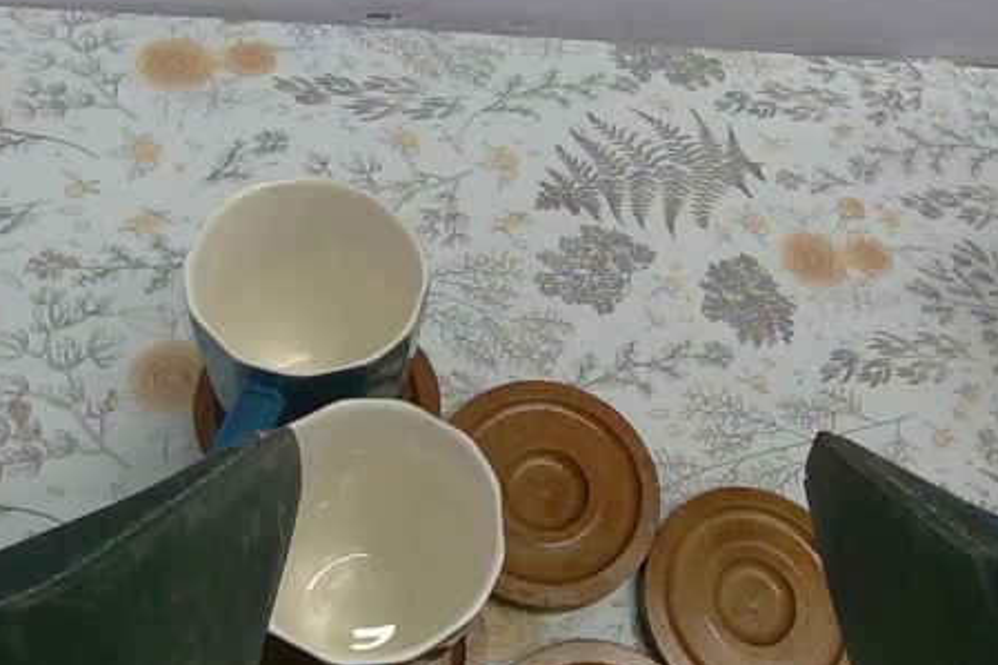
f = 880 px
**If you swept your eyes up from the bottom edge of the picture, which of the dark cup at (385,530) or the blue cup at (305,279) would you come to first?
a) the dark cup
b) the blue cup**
a

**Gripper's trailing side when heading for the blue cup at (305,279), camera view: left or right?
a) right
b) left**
a

